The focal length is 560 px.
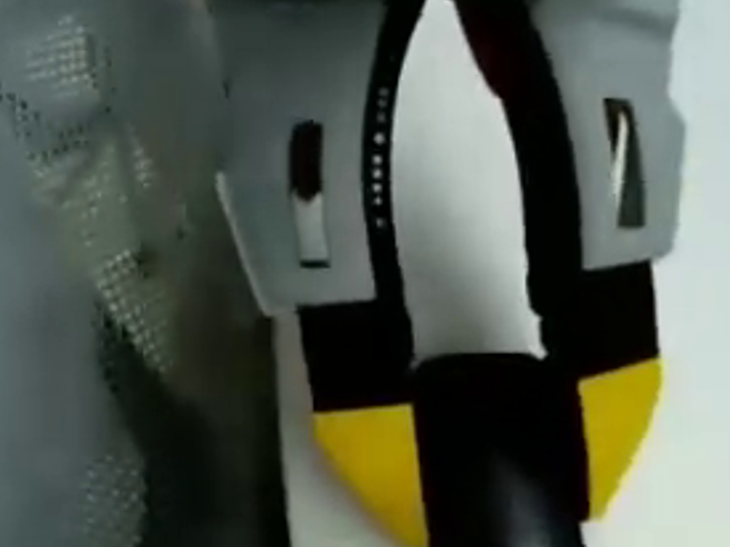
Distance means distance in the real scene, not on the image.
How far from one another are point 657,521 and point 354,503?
0.271ft

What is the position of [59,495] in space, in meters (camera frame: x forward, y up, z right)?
(0.120, -0.052, -0.082)

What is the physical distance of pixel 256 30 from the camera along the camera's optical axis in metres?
0.09

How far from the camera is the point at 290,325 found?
16.8 centimetres

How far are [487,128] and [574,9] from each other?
124 mm

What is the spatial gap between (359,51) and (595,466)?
9.7 centimetres

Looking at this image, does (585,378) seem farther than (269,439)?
No

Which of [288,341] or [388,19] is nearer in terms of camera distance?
[388,19]

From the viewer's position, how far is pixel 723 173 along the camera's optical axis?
0.19 m

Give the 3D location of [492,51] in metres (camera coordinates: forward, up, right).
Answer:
(0.107, 0.046, 0.024)

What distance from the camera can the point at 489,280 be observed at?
174mm

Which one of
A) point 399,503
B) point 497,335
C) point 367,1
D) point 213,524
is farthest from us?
point 497,335

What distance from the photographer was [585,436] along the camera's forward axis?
0.353ft

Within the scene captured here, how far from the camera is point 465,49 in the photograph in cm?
24.0

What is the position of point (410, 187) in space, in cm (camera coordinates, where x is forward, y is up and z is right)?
(19.8, 3.0, 1.5)

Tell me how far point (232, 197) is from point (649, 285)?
0.266 ft

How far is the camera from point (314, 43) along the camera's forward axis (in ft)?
0.30

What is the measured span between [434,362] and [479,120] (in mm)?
112

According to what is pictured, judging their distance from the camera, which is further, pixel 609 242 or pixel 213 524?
pixel 213 524

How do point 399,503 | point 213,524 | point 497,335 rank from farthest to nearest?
point 497,335, point 213,524, point 399,503

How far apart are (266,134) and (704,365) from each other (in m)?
0.14

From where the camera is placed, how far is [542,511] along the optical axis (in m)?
0.11

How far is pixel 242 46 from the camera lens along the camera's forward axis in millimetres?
91
